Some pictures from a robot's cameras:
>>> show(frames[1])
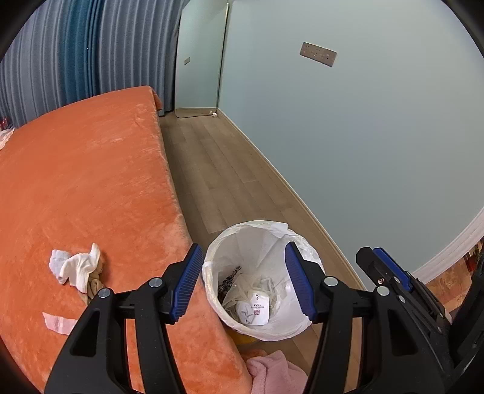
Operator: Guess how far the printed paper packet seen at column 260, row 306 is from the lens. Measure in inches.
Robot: 18.3
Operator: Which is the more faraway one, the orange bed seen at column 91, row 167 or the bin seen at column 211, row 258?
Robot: orange bed
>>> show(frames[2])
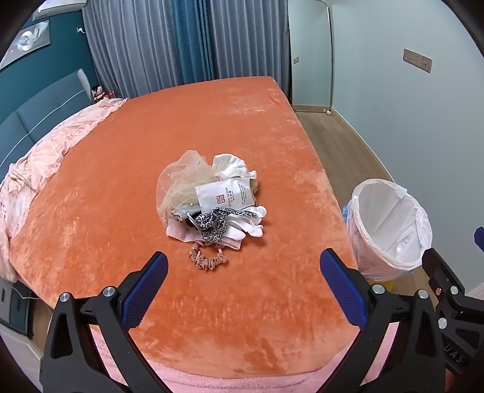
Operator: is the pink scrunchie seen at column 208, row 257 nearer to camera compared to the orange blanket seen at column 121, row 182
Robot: yes
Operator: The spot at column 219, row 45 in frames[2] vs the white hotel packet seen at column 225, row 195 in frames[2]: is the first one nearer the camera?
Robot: no
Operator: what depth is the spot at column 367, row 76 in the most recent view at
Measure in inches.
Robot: 40.8
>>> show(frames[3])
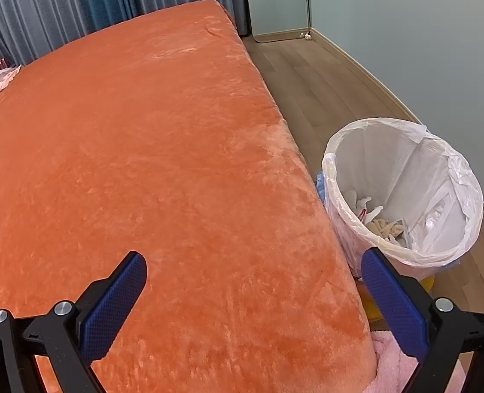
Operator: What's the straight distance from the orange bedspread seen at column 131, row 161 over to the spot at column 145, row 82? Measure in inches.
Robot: 11.9
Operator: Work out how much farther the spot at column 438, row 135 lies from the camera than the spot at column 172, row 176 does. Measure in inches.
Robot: 20.2
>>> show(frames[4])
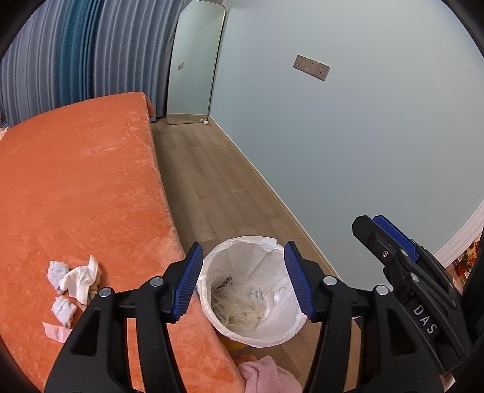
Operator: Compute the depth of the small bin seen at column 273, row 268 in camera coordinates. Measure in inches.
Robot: 18.6
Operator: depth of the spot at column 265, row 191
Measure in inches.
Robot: 54.1
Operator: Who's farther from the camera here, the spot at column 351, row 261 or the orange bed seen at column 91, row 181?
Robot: spot at column 351, row 261
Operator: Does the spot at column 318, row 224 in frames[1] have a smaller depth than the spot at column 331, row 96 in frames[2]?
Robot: yes
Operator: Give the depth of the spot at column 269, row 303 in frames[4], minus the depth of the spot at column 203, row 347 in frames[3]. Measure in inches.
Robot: 9.3
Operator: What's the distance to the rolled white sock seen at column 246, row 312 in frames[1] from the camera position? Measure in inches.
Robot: 17.3
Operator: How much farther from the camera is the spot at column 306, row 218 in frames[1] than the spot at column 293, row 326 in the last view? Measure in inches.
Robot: 33.1
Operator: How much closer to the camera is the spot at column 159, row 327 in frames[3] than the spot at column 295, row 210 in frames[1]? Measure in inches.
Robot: 37.0
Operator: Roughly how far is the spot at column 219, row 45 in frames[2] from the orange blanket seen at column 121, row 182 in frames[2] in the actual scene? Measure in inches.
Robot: 70.1
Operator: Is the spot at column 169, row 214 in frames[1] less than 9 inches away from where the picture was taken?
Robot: no
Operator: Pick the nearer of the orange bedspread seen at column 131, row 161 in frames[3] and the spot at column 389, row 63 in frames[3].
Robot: orange bedspread seen at column 131, row 161 in frames[3]
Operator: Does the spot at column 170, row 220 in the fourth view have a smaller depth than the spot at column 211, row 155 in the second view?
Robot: yes
